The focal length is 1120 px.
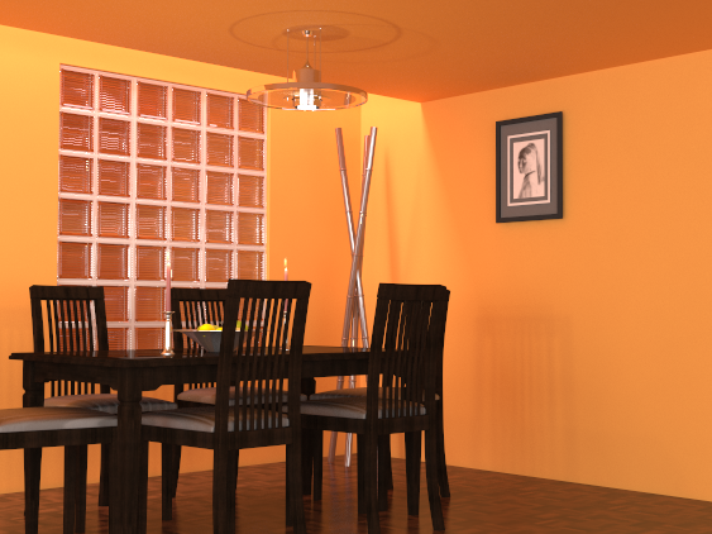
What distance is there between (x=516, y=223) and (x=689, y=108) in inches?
37.3

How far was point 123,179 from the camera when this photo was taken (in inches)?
188

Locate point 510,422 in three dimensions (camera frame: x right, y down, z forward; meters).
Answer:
(0.68, 0.68, 4.93)

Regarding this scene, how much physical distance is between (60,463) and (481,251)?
204 cm

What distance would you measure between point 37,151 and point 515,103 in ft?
6.73

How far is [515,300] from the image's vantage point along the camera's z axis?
4.93 meters

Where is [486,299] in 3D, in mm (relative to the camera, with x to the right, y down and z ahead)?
(588, 146, 5058)

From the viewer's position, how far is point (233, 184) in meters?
5.17

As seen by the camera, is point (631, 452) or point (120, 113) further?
point (120, 113)

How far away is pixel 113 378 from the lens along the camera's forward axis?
3.22 meters

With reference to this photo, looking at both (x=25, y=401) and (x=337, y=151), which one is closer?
(x=25, y=401)

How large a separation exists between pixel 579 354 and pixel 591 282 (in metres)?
0.31

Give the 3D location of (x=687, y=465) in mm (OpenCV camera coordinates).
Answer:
(1271, 759, 4286)

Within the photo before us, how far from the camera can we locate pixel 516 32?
4.02m

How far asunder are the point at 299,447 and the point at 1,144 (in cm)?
193

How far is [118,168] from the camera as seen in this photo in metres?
4.76

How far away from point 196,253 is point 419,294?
1.74 m

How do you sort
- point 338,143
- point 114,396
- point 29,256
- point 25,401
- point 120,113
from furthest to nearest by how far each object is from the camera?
point 338,143 → point 120,113 → point 29,256 → point 114,396 → point 25,401

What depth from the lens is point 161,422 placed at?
326cm

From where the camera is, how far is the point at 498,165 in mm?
4994

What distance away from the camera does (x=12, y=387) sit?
14.4 ft

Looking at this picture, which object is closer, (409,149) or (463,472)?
(463,472)

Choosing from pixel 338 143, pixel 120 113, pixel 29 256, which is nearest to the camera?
pixel 29 256
